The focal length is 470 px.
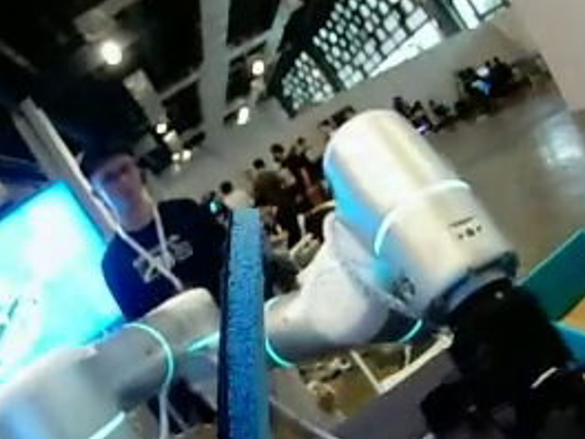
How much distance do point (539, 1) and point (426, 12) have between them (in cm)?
253.2

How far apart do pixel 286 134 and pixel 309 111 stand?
53.0cm

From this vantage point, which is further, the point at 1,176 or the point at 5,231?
the point at 1,176

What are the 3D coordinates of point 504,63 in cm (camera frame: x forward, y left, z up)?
(675.7, -338.2, 268.1)

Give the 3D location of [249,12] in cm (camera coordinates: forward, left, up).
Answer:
(721.5, 64.2, 348.6)

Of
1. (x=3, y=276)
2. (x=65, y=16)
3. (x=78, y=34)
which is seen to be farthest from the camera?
(x=78, y=34)

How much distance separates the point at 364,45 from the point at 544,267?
728.5 centimetres

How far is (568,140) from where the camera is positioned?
4520 mm

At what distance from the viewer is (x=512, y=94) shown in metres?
6.95

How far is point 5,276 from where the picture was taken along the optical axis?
164.6 cm

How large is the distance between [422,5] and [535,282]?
736.4cm

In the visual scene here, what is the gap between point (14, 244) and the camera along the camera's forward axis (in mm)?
1684

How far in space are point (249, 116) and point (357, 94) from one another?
1820 millimetres

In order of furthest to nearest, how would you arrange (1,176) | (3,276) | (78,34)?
1. (1,176)
2. (78,34)
3. (3,276)

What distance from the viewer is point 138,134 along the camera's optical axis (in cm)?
716.7

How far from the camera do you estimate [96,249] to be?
6.034ft

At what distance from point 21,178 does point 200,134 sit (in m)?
2.95

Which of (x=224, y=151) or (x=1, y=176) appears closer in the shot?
(x=1, y=176)

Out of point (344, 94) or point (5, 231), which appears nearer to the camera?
point (5, 231)

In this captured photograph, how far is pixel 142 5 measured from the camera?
5780 millimetres

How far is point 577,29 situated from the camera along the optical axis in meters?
4.43

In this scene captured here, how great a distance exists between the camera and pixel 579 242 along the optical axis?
88.0cm

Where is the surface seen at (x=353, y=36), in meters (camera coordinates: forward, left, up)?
(7.437, -1.037, 3.124)
